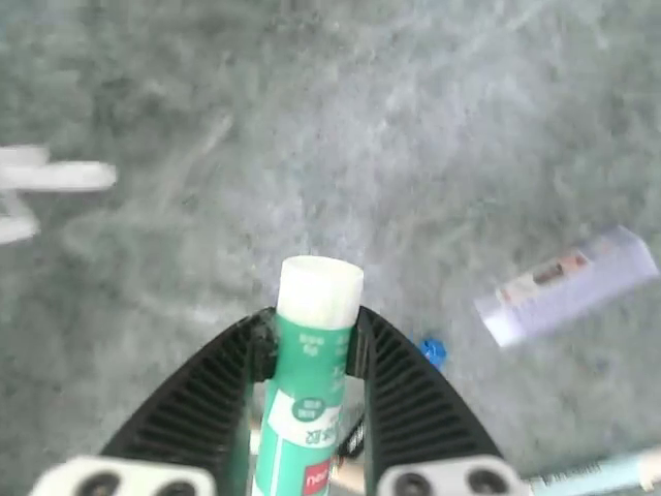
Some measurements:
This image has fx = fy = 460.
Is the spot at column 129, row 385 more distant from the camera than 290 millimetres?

No.

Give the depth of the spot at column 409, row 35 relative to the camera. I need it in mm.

144 millimetres, roughly.

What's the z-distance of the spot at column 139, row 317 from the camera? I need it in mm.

It's roughly 192 millimetres from the lens.

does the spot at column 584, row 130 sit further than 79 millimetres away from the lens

Yes.

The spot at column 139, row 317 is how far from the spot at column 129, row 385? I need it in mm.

Close to 38 millimetres.

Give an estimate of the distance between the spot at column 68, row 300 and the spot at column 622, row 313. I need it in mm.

About 223 millimetres, straight-line.

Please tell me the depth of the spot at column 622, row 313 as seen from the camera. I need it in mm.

It's roughly 187 millimetres from the lens.

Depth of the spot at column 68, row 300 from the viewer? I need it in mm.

Somewhere near 189 millimetres.

